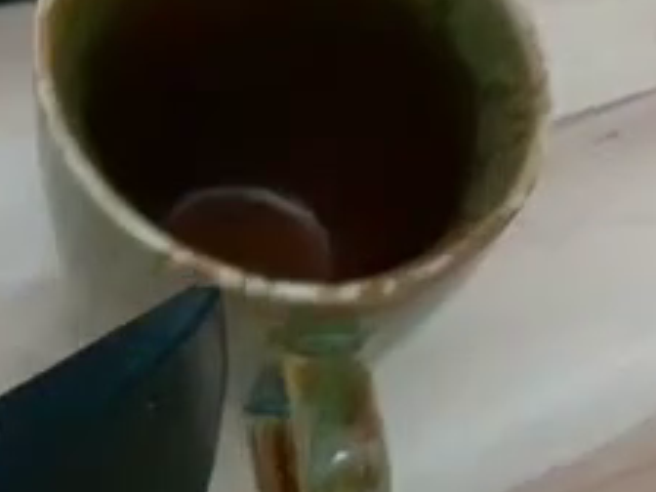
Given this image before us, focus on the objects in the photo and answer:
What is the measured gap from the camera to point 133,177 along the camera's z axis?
25.8 centimetres

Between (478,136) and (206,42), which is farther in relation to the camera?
(206,42)

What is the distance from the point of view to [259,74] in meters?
0.243

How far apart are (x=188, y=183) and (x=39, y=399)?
195 mm

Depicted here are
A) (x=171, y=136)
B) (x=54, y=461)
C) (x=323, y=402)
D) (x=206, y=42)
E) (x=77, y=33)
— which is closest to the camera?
(x=54, y=461)

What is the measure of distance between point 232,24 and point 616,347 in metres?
0.157

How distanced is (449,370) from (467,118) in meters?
0.097

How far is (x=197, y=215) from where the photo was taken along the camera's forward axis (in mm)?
273

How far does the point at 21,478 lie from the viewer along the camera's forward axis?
0.215ft

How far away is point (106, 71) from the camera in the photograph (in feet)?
0.676

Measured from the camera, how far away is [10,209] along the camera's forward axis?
27.2cm

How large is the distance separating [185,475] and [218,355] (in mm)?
14

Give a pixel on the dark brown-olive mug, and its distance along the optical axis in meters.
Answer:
(291,124), 0.258 meters

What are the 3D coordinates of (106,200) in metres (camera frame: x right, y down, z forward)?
(-0.035, -0.008, 0.155)

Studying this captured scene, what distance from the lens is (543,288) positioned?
0.298 metres

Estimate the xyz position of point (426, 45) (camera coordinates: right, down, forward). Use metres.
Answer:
(0.023, -0.046, 0.212)

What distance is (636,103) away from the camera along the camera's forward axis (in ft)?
1.121

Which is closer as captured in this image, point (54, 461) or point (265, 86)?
point (54, 461)
